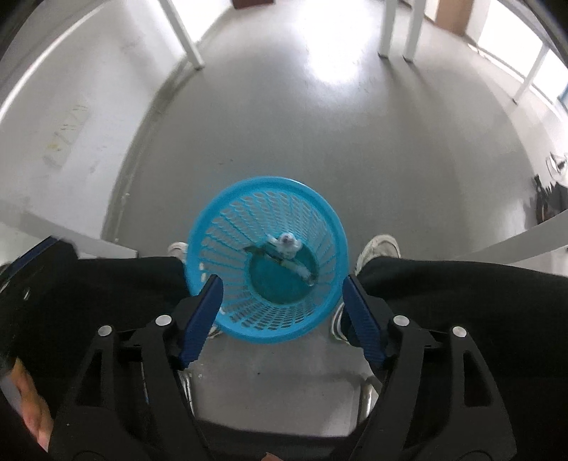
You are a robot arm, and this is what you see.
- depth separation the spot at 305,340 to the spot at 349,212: 0.084m
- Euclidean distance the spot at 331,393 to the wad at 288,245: 0.424m
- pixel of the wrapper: 295,266
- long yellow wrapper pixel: not in frame
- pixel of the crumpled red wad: not in frame
